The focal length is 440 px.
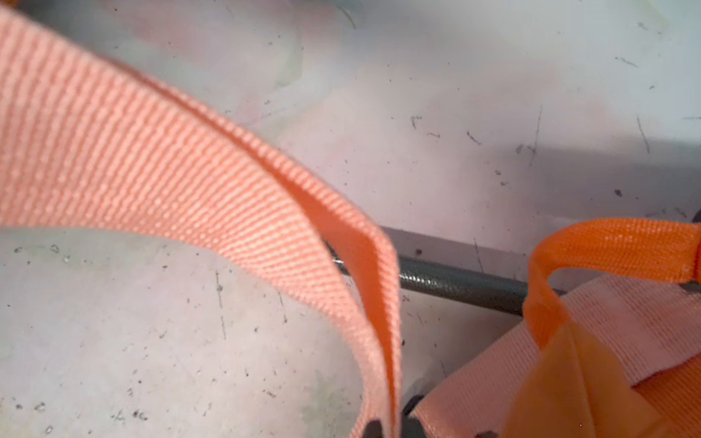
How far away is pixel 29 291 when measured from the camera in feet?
0.772

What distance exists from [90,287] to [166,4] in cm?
15.7

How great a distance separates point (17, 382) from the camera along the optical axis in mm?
225

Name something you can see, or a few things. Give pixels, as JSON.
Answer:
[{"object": "pink strap", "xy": [157, 160]}]

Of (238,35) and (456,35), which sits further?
(238,35)

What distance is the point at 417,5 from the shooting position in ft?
0.776

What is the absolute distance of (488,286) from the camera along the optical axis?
0.184 m

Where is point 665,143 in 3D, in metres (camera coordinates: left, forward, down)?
(-0.148, 0.194, -0.033)

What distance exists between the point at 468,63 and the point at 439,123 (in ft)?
0.117

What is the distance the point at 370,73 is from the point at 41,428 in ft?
0.720

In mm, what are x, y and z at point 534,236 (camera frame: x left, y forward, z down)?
(-84, 195, 7)

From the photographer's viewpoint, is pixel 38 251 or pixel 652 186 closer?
pixel 652 186

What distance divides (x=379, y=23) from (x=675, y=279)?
180 millimetres

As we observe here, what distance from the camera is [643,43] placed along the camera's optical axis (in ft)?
0.680

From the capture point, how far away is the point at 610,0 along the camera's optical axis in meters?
0.216

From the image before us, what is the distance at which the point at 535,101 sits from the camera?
210mm

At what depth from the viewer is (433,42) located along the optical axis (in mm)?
229

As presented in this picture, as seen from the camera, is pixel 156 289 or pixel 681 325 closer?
pixel 681 325
